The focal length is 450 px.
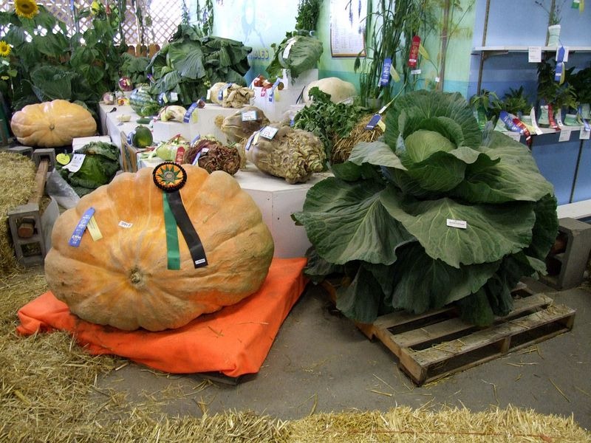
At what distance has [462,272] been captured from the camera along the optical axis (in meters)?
1.88

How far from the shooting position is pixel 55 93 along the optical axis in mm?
6223

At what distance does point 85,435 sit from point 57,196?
2.65 m

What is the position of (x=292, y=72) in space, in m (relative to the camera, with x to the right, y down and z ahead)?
(-0.02, -1.35, 4.09)

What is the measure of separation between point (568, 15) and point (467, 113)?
164cm

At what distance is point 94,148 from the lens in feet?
13.2

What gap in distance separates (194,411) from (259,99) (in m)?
3.14

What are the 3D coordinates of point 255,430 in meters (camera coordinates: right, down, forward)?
(-0.14, 0.73, 1.56)

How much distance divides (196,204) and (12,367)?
98cm

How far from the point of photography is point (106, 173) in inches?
159

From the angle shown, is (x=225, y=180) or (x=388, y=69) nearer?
(x=225, y=180)

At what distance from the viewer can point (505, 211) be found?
1.91 m

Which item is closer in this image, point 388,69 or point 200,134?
point 388,69

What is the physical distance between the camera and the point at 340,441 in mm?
1538

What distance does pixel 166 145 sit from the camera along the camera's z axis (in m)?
3.19

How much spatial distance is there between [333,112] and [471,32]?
3.14 feet

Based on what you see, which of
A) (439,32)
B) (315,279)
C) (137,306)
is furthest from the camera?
(439,32)

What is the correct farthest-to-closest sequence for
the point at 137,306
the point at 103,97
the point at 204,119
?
the point at 103,97
the point at 204,119
the point at 137,306

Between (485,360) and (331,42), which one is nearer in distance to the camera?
(485,360)

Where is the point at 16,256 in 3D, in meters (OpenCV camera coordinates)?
(-1.68, 0.21, 2.71)

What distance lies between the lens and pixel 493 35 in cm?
278

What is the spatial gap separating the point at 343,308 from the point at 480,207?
745mm

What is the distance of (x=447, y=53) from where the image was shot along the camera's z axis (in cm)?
294
